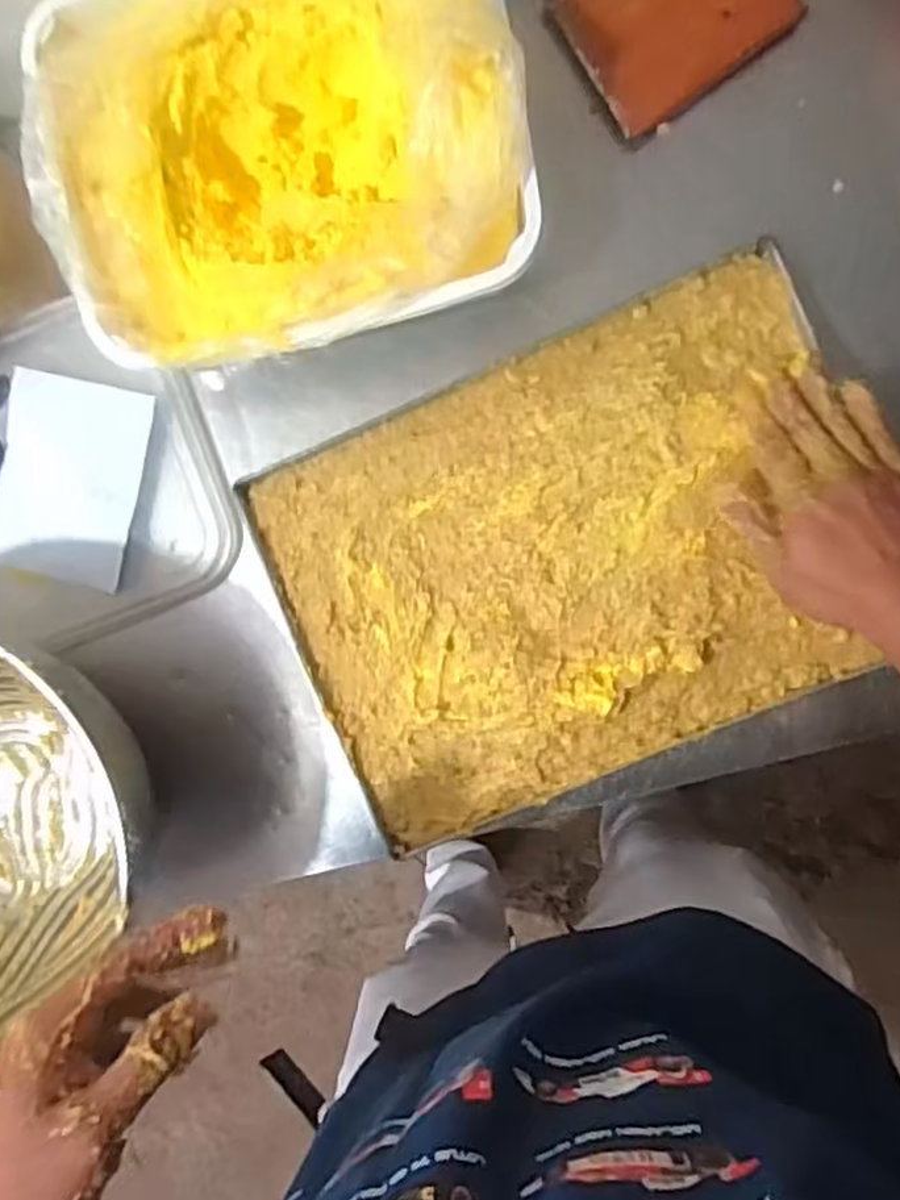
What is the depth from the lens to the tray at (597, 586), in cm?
60.3
